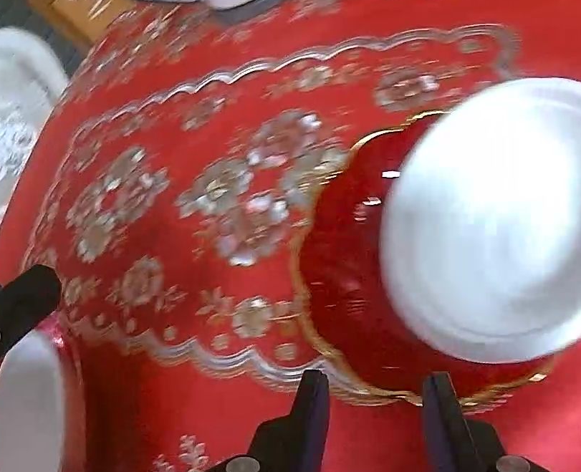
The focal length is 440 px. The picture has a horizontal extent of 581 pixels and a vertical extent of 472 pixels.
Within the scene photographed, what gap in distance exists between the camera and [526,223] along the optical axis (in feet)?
0.639

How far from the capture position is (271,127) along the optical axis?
0.345m

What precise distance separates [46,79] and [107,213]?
0.650 meters

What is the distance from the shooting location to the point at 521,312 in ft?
0.559

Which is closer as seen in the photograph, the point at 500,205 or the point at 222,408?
the point at 500,205

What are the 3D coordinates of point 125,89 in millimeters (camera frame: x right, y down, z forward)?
(-224, -193, 535)

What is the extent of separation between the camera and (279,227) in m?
0.297

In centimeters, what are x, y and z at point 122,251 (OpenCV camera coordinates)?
(-15.3, 1.2, 38.0)

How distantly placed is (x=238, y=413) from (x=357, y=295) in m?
0.108

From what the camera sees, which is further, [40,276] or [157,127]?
[157,127]

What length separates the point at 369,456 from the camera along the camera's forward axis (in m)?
0.205

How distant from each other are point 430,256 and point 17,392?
370mm

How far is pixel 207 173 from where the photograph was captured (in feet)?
1.182

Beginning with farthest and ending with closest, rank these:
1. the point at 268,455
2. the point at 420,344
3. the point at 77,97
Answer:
1. the point at 77,97
2. the point at 420,344
3. the point at 268,455

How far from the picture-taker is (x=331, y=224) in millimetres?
247

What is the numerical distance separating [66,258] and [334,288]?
33.9 cm

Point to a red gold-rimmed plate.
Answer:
(352, 272)

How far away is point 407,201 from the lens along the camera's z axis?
217mm
